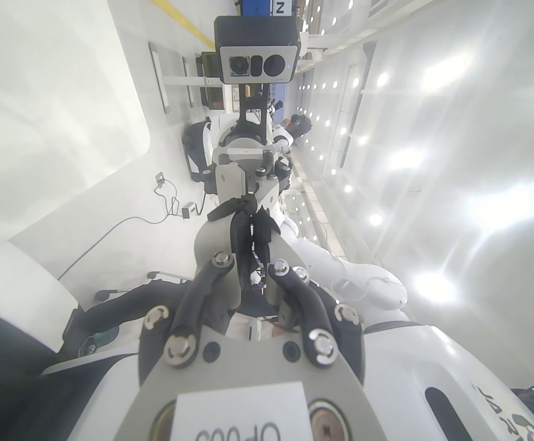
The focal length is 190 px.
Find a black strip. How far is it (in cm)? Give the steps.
Location: (453, 427)
Edge pixels: (438, 421), (455, 411)
Apparent size = sqrt((455 - 438)^2 + (421 - 411)^2) = 20 px
Actual size: about 2.4 cm
Distance = focal length * actual size / apparent size = 190 * 2.4 / 20 = 22.8 cm
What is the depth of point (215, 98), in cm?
260.6
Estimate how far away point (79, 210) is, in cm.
101.5
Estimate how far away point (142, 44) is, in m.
1.459
